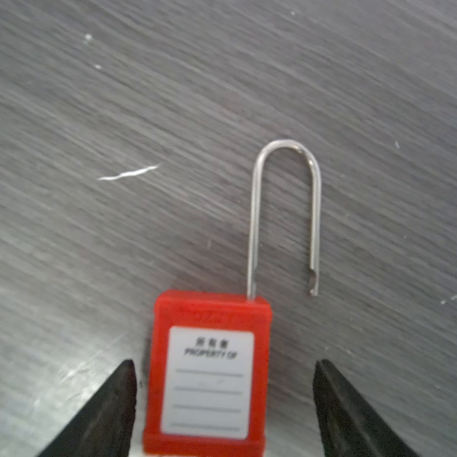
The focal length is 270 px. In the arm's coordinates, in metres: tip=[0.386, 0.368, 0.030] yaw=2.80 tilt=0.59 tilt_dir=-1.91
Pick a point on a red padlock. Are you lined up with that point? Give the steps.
Red padlock: at (206, 384)
Going straight down, the gripper lands at: (224, 372)
Error right in the image ≈ -0.007 m
Error up in the image ≈ -0.001 m
Image right, in the arm's axes = (cos(yaw), sin(yaw)) = (cos(2.80), sin(2.80)) = (-0.942, 0.335)
Image up, in the arm's axes = (-sin(yaw), cos(yaw)) = (-0.335, -0.942)
Move = error right × image right + error up × image up = -0.007 × (-0.942, 0.335) + (-0.001) × (-0.335, -0.942) = (0.007, -0.001) m
New position = tip + move = (0.386, 0.368) + (0.007, -0.001) = (0.393, 0.367) m
Length of the move = √(0.007² + (-0.001)²) = 0.007 m
Lined up (within 0.02 m)? 0.007 < 0.02, so yes
